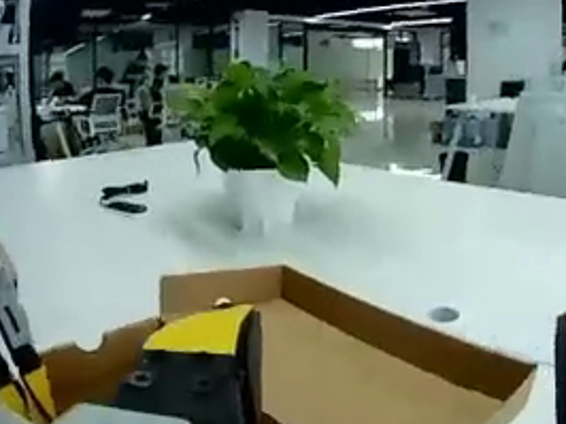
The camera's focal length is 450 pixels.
how far away is the point at <32, 286> from the camera in this shot
Answer in meters. 0.658
For the point at <401, 356> and the point at <530, 154>, which is farther from the camera? point at <530, 154>
What depth does the camera see the point at <379, 327> at in meters? 0.412
For this photo, is the point at <492, 20> or the point at <188, 167> closer to the camera? point at <188, 167>
What's the range from the camera to the point at <171, 284> in meters? 0.433
Please determine how far apart the point at <32, 286> and the point at <492, 20> are. Answer in meters. 5.392
